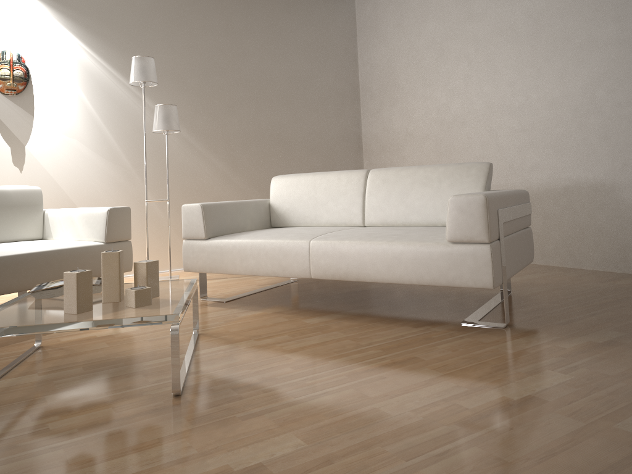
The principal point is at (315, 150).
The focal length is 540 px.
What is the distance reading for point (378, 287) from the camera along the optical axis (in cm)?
339

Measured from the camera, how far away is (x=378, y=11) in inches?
219

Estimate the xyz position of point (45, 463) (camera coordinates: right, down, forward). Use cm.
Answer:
(-65, 75, 130)

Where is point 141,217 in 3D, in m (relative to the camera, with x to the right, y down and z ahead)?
(-1.44, 0.55, 4.44)

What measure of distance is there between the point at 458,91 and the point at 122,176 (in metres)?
2.90

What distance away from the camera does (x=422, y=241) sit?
7.83 ft

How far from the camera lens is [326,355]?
6.72ft

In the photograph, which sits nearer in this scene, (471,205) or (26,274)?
(471,205)

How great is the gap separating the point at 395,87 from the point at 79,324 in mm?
4120

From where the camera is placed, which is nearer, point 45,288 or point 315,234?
point 45,288

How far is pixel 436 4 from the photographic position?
487cm

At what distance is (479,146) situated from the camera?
176 inches

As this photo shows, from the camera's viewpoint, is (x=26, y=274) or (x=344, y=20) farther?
(x=344, y=20)

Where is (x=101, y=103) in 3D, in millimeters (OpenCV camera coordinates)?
(-1726, -375, 4350)

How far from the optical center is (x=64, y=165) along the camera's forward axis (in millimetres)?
4164

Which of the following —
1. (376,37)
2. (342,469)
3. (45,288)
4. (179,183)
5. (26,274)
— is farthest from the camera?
(376,37)

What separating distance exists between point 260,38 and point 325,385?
396 centimetres

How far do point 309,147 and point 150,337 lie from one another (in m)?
3.18

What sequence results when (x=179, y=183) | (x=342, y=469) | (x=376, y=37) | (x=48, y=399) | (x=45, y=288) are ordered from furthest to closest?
(x=376, y=37), (x=179, y=183), (x=45, y=288), (x=48, y=399), (x=342, y=469)

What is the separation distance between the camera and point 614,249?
3542 mm

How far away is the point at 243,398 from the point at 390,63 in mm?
4191

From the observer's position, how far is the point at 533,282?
3.32 metres

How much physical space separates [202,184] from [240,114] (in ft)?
2.44
